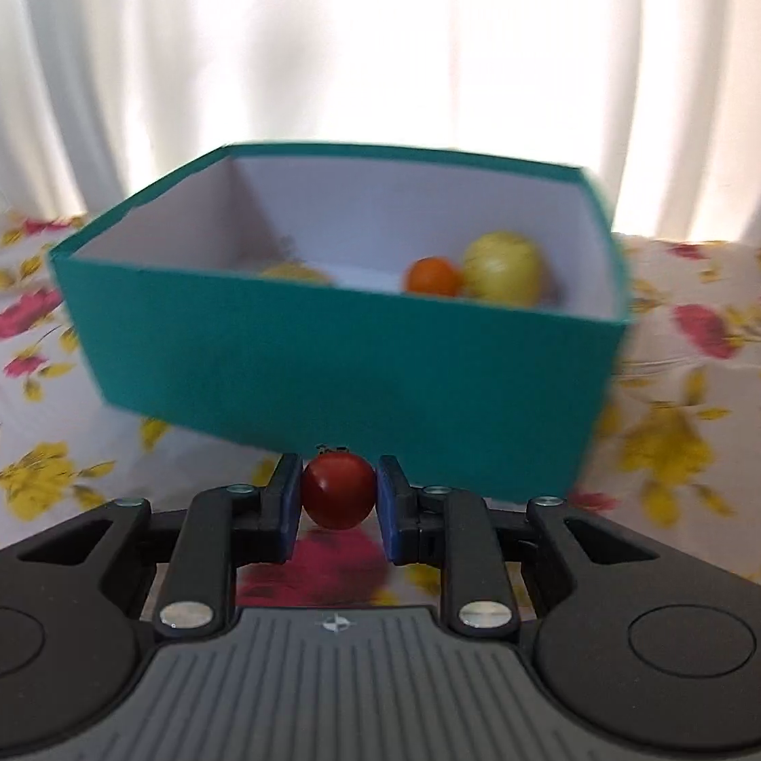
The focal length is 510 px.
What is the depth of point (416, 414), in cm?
21.3
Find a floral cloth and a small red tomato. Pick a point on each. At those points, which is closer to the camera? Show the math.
Floral cloth: pixel (730, 451), depth ≈ 23.2 cm
Small red tomato: pixel (337, 478), depth ≈ 11.9 cm
Depths: 11.9 < 23.2
Answer: small red tomato
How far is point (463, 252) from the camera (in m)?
0.377
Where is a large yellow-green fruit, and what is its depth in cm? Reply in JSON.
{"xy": [504, 267], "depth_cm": 31.9}
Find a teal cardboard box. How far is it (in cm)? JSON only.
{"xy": [485, 399], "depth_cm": 19.6}
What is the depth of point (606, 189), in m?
0.437
